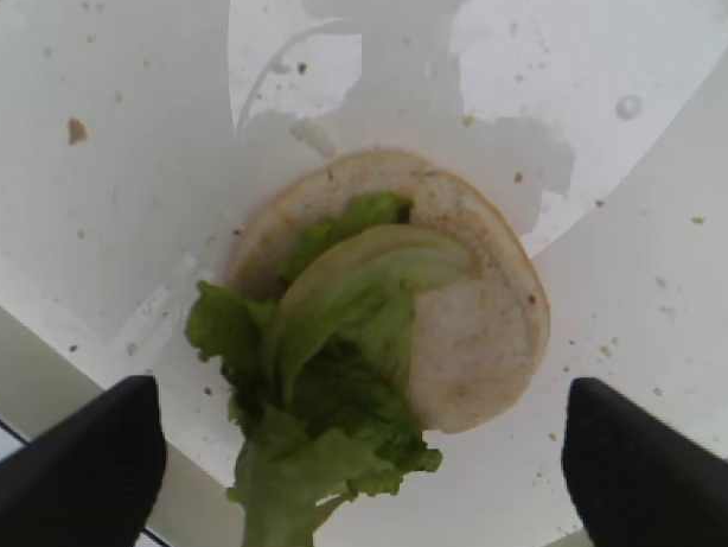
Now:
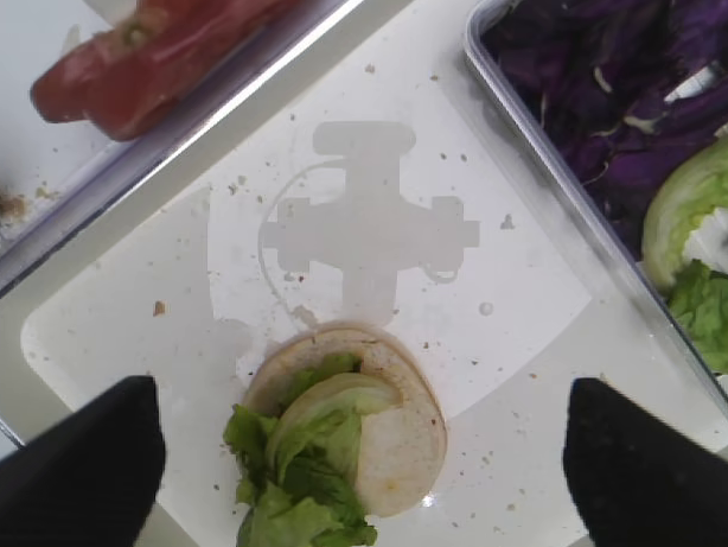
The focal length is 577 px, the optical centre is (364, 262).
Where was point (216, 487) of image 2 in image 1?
[207, 390]
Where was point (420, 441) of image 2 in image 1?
[508, 329]
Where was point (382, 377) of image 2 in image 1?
[447, 232]
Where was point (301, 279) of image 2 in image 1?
[303, 69]
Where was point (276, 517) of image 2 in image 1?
[284, 460]
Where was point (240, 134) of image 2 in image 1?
out of view
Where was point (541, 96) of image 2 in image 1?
out of view
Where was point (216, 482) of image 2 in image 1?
[206, 384]
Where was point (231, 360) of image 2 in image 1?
[204, 212]
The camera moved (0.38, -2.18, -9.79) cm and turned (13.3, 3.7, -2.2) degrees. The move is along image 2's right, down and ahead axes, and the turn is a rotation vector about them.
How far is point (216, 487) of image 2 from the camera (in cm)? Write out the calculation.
Same point in image 1: (207, 390)
Lens distortion: small
Without the rotation = (207, 390) rotated by (-13.3, -3.7, 2.2) degrees = (143, 538)
Disparity in x = 143 − 216 = -73 px
Pixels from centre = 143 − 364 = -221 px
Depth = (focal length × move right − pixels from centre × move ahead) / disparity = (577 × 0.38 − (-221) × (-9.79)) / (-73) = (219.26 − 2163.59) / (-73) = -1944.33 / (-73) = 26.6 cm
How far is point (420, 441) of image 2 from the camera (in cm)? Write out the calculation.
Same point in image 1: (508, 329)
Lens distortion: small
Without the rotation = (508, 329) rotated by (-13.3, -3.7, 2.2) degrees = (470, 474)
Disparity in x = 470 − 420 = 50 px
Pixels from centre = 470 − 364 = 106 px
Depth = (focal length × move right − pixels from centre × move ahead) / disparity = (577 × 0.38 − 106 × (-9.79)) / 50 = (219.26 − (-1037.74)) / 50 = 1257 / 50 = 25.1 cm
